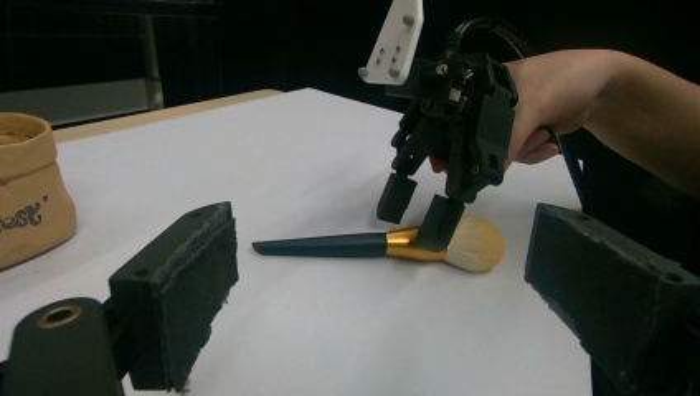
The straight-line distance between the brush at column 331, row 245 and pixel column 160, row 179 is 7.5 in.
The range from the camera to pixel column 80, row 88 is 62.3 in.
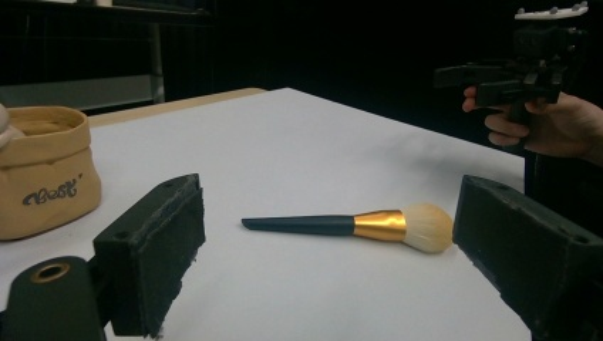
The straight-line distance between the brush at column 356, row 226 and pixel column 356, row 152 is 7.8 in.
The range from the camera to the brush at column 356, row 226 is 10.6 in.
